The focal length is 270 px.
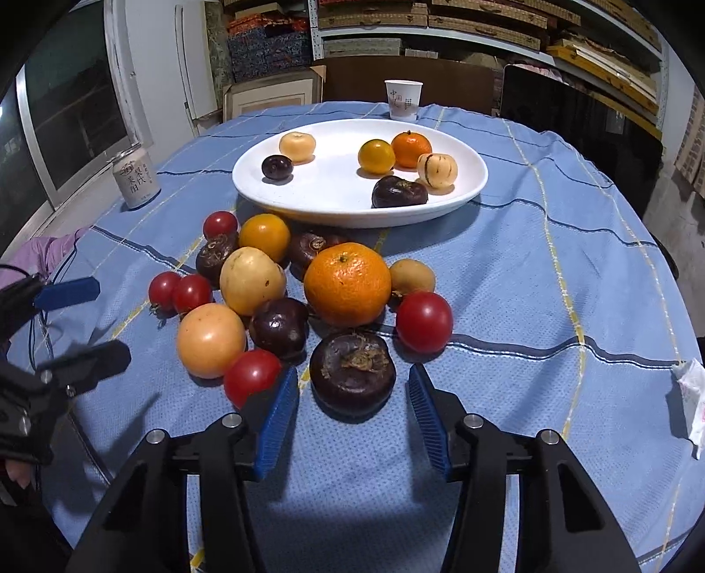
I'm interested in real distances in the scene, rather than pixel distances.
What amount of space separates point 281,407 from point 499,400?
10.6 centimetres

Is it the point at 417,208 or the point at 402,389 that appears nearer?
the point at 402,389

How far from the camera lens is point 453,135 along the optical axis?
383 millimetres

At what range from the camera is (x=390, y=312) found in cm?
16.1

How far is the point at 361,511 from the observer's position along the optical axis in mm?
92

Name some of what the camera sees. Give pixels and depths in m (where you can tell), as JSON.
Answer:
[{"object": "crumpled white wrapper", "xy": [693, 399]}, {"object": "dark brown fruit", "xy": [352, 373], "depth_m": 0.116}]

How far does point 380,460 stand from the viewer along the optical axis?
0.353 feet

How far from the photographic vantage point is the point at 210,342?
12.3 cm

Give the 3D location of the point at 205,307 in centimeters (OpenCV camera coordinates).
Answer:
(-8.3, 0.4, 13.4)

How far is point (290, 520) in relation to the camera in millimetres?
89

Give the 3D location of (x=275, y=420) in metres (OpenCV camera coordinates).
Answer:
(-0.027, 0.041, 0.084)

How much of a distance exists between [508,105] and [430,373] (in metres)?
1.31

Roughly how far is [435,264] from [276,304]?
11.1 centimetres

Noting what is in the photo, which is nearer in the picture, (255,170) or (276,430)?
(276,430)

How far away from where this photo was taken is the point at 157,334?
0.16 metres

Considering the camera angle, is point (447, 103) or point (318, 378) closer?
point (318, 378)

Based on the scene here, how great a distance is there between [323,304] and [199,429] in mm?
97

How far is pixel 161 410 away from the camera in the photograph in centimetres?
12.1
